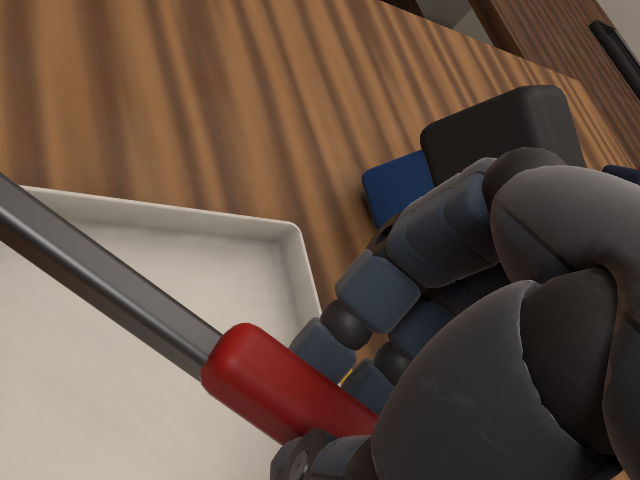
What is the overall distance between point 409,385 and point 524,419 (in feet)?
0.060

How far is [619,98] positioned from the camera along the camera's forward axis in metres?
1.328

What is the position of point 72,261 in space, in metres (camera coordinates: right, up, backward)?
(-0.058, -0.005, -0.133)

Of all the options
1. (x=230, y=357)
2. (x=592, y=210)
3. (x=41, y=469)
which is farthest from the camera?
(x=41, y=469)

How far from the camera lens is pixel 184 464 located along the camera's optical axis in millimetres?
269

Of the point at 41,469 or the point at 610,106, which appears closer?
the point at 41,469

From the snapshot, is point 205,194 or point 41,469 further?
point 205,194

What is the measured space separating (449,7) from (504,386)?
10.963 ft

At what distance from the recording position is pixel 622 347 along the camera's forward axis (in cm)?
6.0

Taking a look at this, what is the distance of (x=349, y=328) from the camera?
0.146m

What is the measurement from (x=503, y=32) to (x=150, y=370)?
3.460ft

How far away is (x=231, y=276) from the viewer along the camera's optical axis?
341 mm

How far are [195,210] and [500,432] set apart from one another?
268 mm

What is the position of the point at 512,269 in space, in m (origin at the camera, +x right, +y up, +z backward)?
(0.032, -0.005, -0.094)

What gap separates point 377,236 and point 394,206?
274 millimetres

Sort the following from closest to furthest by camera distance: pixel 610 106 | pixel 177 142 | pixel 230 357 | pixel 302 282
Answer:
pixel 230 357 → pixel 302 282 → pixel 177 142 → pixel 610 106

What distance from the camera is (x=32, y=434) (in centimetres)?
23.9

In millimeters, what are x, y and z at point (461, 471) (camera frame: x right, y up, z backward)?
(18, -30, -74)

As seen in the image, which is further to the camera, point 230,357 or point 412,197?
point 412,197

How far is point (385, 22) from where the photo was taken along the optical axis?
0.655 metres

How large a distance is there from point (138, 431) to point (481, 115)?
27.0 cm

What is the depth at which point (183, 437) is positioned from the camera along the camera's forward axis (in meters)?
0.275

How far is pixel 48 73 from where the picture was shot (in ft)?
1.126
